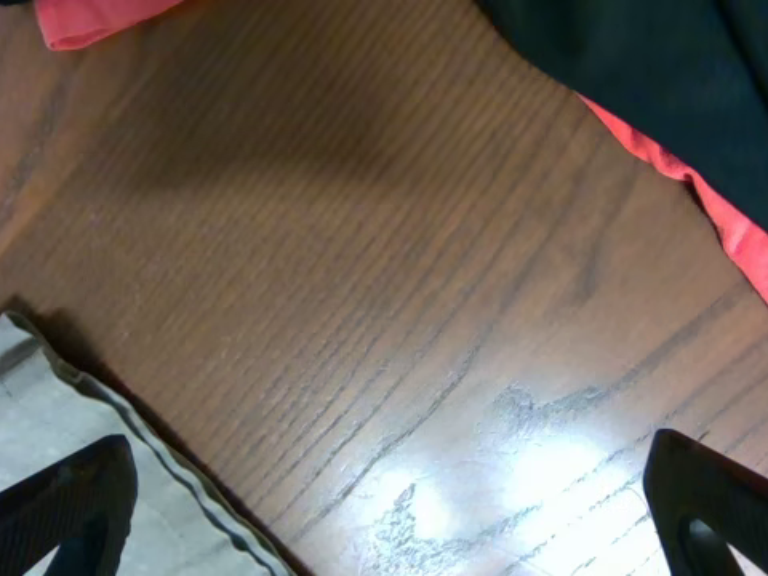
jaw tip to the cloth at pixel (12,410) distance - 18 cm
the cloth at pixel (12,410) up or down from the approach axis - down
